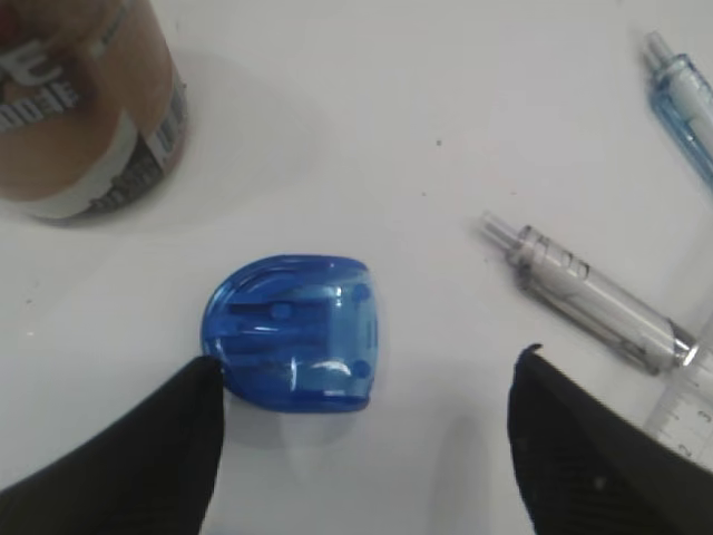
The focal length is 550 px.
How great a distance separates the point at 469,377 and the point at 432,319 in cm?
1.7

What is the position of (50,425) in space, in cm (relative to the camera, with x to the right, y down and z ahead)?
(-7.3, 4.2, 13.2)

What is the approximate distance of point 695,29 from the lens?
18.3cm

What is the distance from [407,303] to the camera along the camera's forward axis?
0.147 meters

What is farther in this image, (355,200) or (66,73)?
(355,200)

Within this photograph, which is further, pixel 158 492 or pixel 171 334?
pixel 171 334

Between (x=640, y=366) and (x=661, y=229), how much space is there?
0.041m

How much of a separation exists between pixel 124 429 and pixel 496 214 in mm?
111

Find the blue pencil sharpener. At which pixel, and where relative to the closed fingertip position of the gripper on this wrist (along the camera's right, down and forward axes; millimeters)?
(295,336), offset (-16, -12, 6)

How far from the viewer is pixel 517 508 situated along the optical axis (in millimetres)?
133

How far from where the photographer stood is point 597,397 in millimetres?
142

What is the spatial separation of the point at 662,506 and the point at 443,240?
0.307 ft

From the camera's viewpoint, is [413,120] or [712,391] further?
[413,120]

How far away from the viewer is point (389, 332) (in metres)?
0.144

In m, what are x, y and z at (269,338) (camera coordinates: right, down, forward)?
(-0.020, 0.020, 0.126)

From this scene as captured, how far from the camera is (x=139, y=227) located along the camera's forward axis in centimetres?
14.9

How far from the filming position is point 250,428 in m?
0.135

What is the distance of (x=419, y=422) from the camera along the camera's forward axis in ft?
0.451
